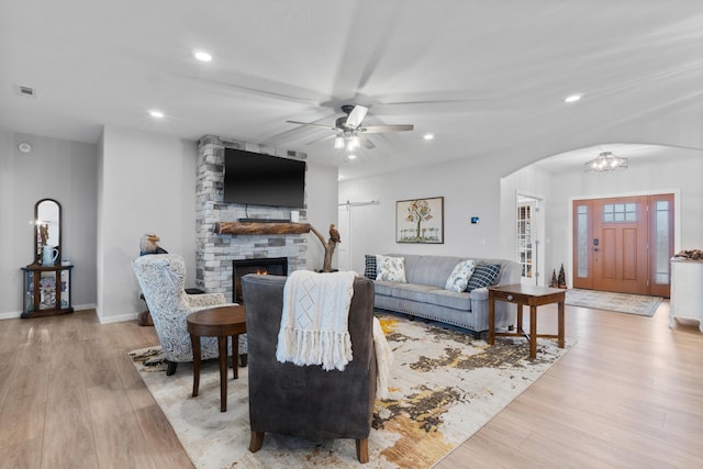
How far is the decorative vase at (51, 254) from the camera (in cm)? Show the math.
Edge pixels: (50, 245), (50, 266)
Real span ≈ 29.3 cm
Apparent span = 266 - 245 = 21 px
Focal length ≈ 350 px
Depth = focal length * real span / apparent span = 350 * 29.3 / 21 = 488.3 cm
